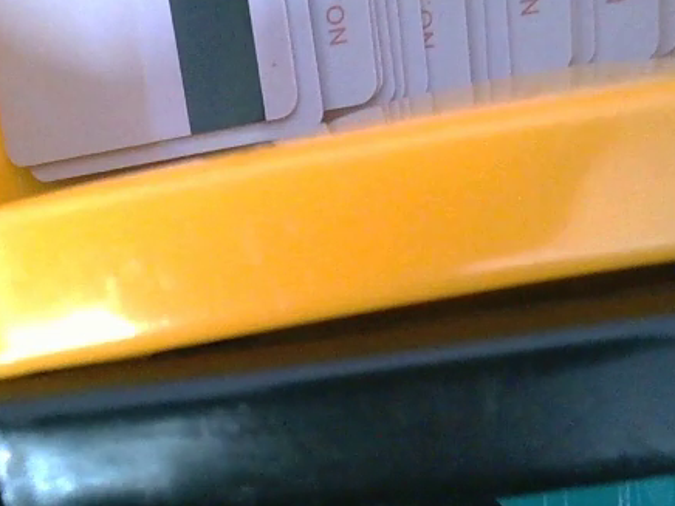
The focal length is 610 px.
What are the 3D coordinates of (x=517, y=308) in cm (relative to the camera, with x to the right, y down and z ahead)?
(1.1, 0.3, 3.6)

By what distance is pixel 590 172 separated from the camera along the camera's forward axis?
35mm

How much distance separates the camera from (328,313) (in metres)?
0.04

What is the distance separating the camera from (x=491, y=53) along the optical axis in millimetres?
90

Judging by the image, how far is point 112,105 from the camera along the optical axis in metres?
0.10

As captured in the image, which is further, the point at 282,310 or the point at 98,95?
the point at 98,95

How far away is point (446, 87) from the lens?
9.0 centimetres

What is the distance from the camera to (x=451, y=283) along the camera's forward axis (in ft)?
0.12

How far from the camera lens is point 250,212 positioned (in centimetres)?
3.4

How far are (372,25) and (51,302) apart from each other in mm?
70

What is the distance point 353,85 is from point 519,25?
2.5 cm

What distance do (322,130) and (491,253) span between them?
60 millimetres

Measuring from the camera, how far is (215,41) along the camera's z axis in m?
0.09

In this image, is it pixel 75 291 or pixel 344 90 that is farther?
pixel 344 90

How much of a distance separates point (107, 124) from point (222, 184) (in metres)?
0.07

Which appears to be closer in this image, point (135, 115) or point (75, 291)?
point (75, 291)

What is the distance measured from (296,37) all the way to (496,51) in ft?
0.10

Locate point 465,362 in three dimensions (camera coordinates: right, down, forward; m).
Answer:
(0.007, 0.006, 0.034)

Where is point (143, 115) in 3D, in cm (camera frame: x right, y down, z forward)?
(-3.0, -2.1, 9.4)

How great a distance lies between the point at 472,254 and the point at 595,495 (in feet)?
0.27

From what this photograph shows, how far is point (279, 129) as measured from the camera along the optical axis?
9.1cm
